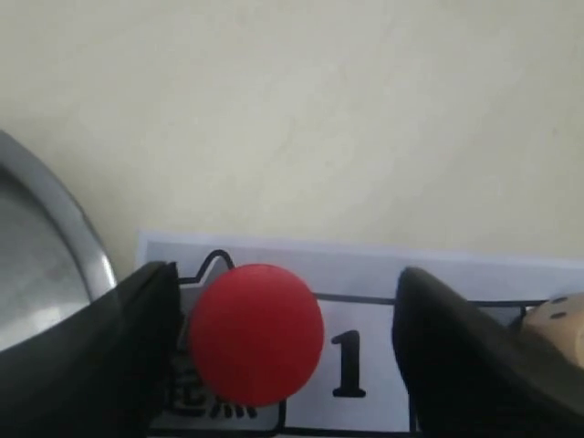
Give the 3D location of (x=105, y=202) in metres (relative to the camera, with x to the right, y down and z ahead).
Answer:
(-0.068, 0.001, 0.167)

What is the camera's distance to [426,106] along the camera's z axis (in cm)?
19.0

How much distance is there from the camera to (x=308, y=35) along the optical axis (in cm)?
19.1

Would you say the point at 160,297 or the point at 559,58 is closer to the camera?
the point at 160,297

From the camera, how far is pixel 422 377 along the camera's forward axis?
0.324 ft

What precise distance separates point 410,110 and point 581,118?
76 mm

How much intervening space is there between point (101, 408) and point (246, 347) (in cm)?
3.9

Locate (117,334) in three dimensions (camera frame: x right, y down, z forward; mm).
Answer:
(-31, 25, 82)

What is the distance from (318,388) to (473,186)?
0.10 m

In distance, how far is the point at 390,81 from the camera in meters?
0.19

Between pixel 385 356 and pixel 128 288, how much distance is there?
0.346 feet

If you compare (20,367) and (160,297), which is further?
(160,297)

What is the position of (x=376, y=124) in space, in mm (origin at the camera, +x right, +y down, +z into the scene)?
(36, -31, 186)

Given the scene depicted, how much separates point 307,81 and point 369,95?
2.7 centimetres

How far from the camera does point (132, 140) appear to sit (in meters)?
0.17

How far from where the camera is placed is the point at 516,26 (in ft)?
0.67

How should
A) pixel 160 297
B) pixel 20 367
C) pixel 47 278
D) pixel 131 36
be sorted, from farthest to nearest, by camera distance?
pixel 131 36 > pixel 47 278 > pixel 160 297 > pixel 20 367

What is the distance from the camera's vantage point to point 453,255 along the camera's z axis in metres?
0.18

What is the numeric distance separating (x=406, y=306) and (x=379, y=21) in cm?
13.5

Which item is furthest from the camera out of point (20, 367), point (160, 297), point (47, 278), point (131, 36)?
point (131, 36)

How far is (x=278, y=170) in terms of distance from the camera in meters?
0.18

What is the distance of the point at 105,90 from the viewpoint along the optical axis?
176 mm
